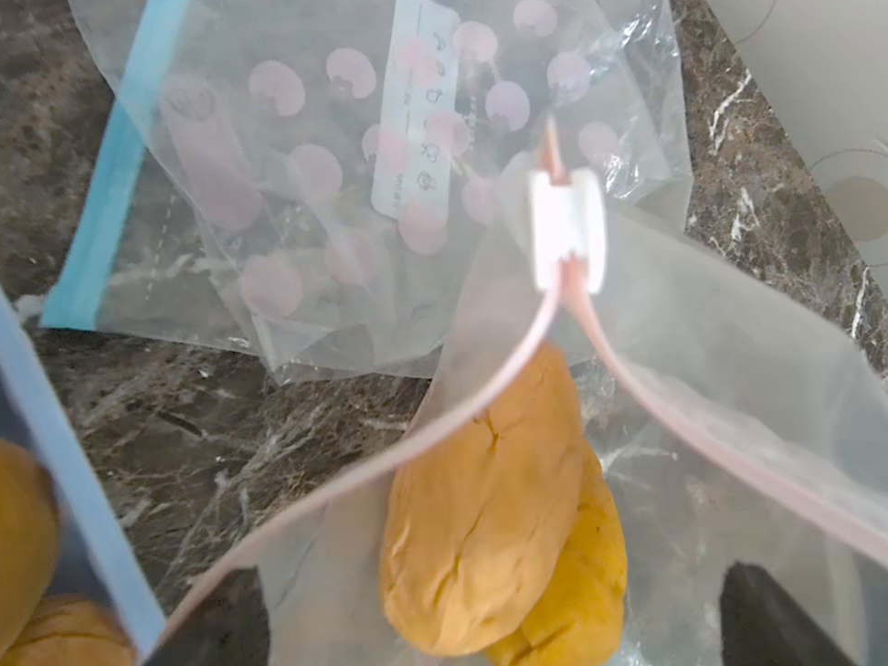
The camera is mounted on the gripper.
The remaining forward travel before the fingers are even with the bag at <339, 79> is 23 centimetres.
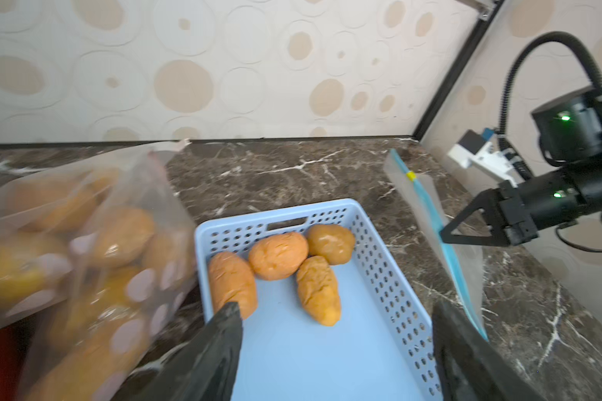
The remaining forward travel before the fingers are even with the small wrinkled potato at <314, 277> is 20 centimetres.
